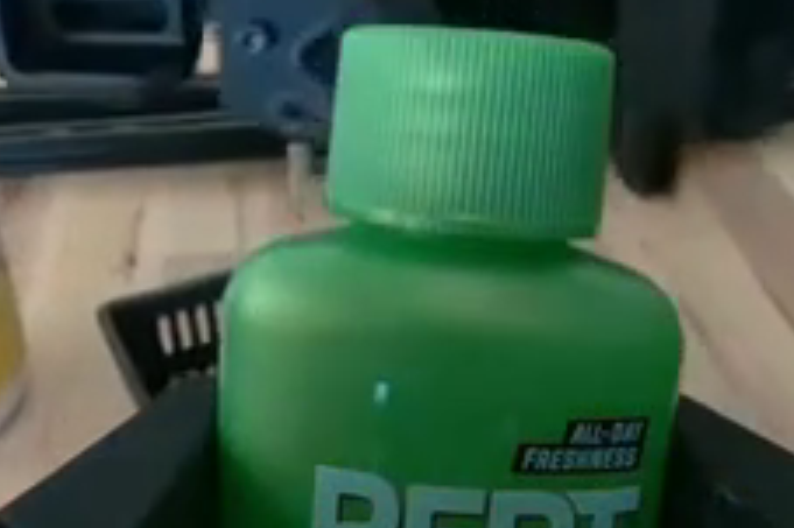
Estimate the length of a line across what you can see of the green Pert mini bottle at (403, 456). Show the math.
True span ≈ 3.6 cm
Edges: (221, 446), (661, 472)
Span in the image = √((661 - 221)² + (472 - 446)²) = 441 px
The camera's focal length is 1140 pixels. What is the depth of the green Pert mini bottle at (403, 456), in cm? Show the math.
Depth = focal length · true span / span in the image = 1140 · 3.6 / 441 = 9.3 cm
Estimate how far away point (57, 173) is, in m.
0.60
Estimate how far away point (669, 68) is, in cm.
13.9
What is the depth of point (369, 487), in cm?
8.8
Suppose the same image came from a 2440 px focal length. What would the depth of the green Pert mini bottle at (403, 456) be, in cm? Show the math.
Depth = focal length · true span / span in the image = 2440 · 3.6 / 441 = 19.9 cm
